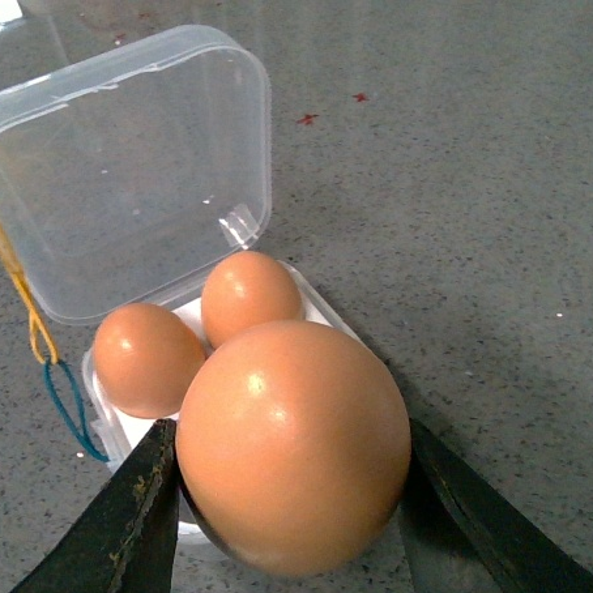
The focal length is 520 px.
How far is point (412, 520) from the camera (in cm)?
8.7
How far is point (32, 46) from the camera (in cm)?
52.5
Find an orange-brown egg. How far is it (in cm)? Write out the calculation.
Pixel: (251, 290)
Edge pixels: (201, 309), (291, 277)
Apparent span = sqrt((291 - 201)^2 + (309 - 277)^2) = 96 px
Actual span: about 3.7 cm
Depth = focal length * actual span / apparent span = 520 * 3.7 / 96 = 20.0 cm
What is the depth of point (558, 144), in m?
0.317
